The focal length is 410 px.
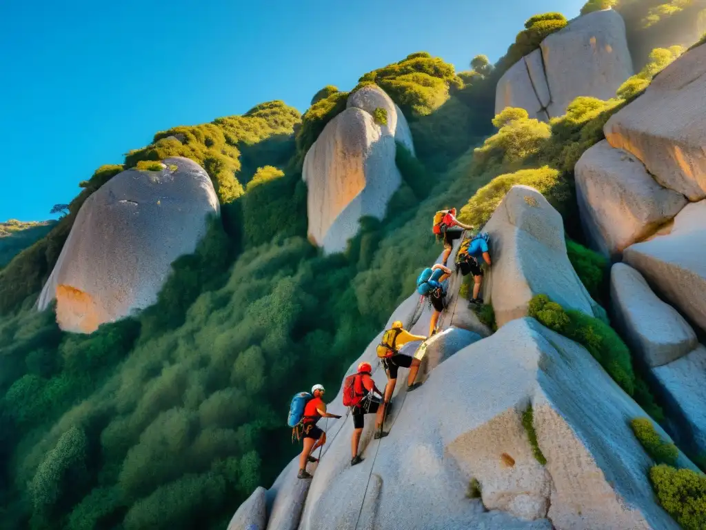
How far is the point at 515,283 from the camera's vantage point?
10492mm

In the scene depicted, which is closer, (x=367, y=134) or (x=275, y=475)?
(x=275, y=475)

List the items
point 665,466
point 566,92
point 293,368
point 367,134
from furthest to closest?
point 566,92 → point 367,134 → point 293,368 → point 665,466

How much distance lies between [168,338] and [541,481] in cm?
2368

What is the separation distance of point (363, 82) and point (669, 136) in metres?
25.6

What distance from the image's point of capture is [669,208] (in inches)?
543

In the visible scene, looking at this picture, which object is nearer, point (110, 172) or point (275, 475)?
point (275, 475)

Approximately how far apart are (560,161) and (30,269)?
126 ft

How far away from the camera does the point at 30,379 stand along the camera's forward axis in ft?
80.1

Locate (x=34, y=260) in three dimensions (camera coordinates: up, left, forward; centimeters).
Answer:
(36, 2558, 3325)

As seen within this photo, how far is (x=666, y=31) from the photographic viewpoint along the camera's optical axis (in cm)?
3266

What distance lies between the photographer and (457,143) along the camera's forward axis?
3462cm

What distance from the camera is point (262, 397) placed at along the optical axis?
1955 cm

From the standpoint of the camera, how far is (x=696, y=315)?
11008mm

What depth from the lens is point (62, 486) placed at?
18.3 meters

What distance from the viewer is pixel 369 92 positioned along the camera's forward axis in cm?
3152

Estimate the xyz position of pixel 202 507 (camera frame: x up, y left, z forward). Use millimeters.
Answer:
(-9483, 5895, 16188)

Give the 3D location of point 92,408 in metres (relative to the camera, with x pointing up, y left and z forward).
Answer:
(-7.44, 13.51, 21.42)

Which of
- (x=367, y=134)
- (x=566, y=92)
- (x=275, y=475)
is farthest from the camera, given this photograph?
(x=566, y=92)

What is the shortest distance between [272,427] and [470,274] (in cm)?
1183

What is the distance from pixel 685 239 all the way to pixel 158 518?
804 inches

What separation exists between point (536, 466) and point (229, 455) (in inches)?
581

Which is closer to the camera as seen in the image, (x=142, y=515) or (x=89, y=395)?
(x=142, y=515)
